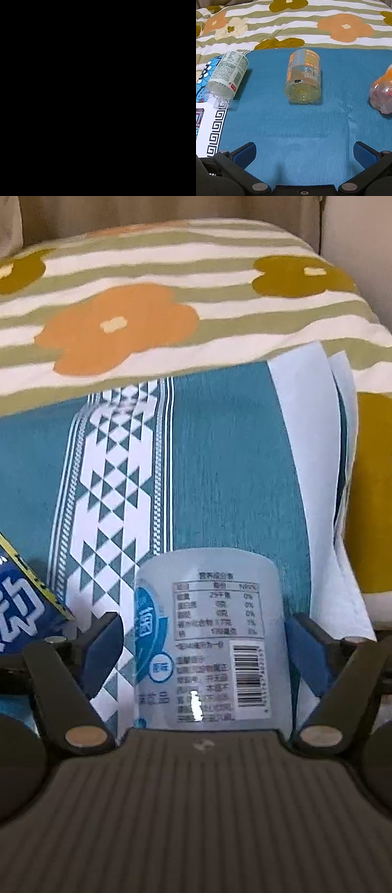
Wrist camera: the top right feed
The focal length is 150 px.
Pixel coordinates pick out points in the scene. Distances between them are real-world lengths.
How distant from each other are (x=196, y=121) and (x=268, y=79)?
0.595 ft

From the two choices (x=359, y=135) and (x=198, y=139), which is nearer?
(x=359, y=135)

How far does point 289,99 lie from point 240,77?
11.1 cm

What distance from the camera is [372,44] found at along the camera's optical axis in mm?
582

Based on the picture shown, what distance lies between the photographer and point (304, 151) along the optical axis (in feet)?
0.719

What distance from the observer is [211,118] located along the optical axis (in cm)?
27.5

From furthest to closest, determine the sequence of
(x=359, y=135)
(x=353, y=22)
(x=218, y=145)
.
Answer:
(x=353, y=22) > (x=218, y=145) > (x=359, y=135)

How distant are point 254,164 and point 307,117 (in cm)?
11.7

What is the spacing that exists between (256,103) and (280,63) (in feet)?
0.343

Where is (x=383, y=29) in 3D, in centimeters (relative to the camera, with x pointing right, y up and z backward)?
(46.5, 37.7, -64.4)

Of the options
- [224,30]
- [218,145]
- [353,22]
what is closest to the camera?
[218,145]

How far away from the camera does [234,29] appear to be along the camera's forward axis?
854 millimetres

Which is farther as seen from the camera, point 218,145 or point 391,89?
point 218,145

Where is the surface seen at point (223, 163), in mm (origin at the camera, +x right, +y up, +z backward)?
(-44, -38, -78)

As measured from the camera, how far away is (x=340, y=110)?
248 millimetres

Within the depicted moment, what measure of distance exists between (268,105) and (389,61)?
0.961 feet

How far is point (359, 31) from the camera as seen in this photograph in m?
0.654

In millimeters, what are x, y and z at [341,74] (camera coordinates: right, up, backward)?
(94, 47, -291)

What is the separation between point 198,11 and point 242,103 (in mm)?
1405

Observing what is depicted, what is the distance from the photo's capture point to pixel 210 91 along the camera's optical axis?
26.2 centimetres

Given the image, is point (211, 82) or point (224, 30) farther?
point (224, 30)

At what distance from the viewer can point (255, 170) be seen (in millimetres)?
212

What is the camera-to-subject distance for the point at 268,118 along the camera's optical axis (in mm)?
257
